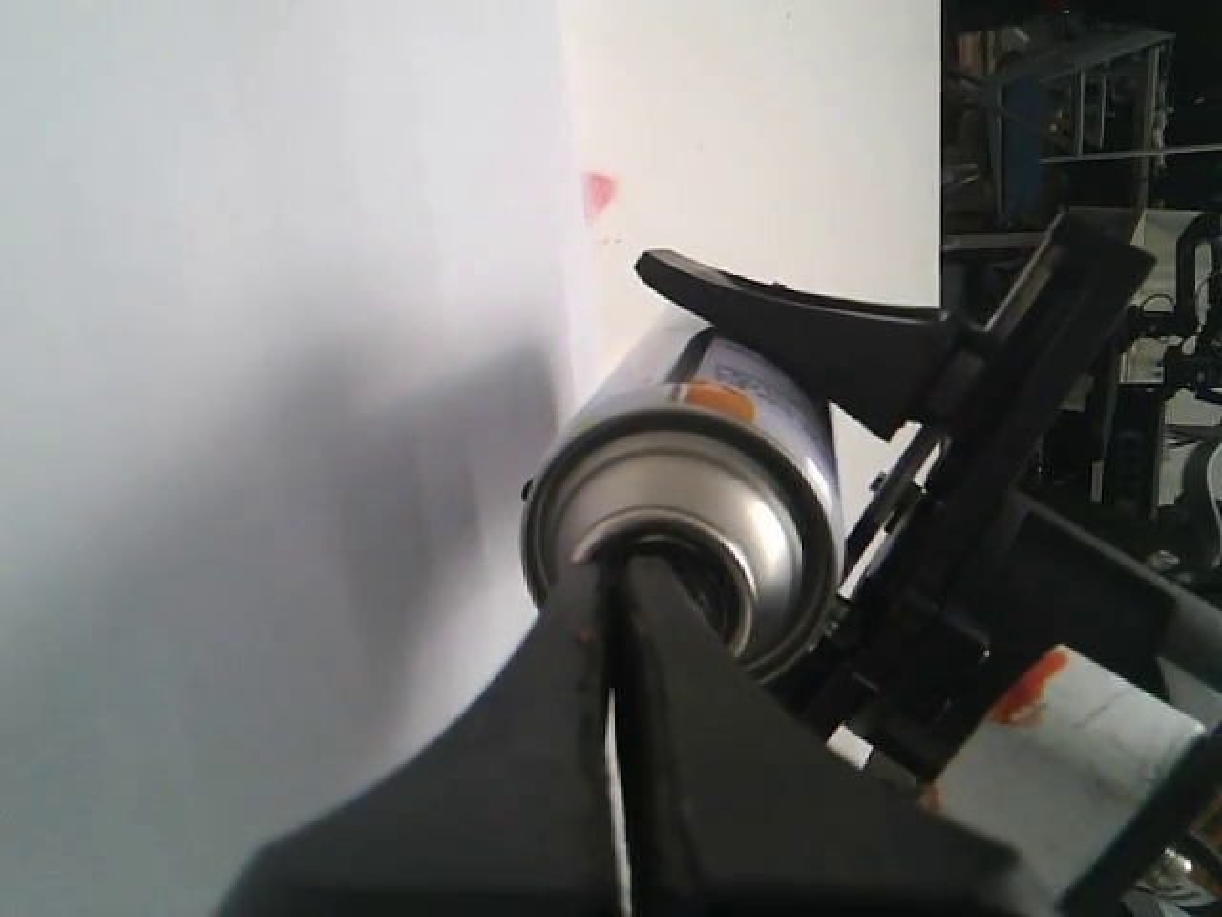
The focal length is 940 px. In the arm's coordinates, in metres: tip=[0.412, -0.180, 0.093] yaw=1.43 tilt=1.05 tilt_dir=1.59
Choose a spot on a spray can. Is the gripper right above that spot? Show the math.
Spray can: pixel (697, 459)
Where the gripper would land: (73, 515)
Offset right in the image ≈ 0.033 m
Offset up in the image ≈ 0.019 m
Image right, in the arm's axes = (cos(yaw), sin(yaw)) = (cos(1.43), sin(1.43)) = (0.140, 0.990)
Image up, in the arm's axes = (-sin(yaw), cos(yaw)) = (-0.990, 0.140)
Move = offset right × image right + offset up × image up = 0.033 × (0.140, 0.990) + 0.019 × (-0.990, 0.140) = (-0.014, 0.035) m
Target = tip + move = (0.412, -0.180) + (-0.014, 0.035) = (0.398, -0.145) m
Distance to move = √((-0.014)² + 0.035²) = 0.038 m
Lined up (within 0.02 m)? 0.038 ≥ 0.02, so no
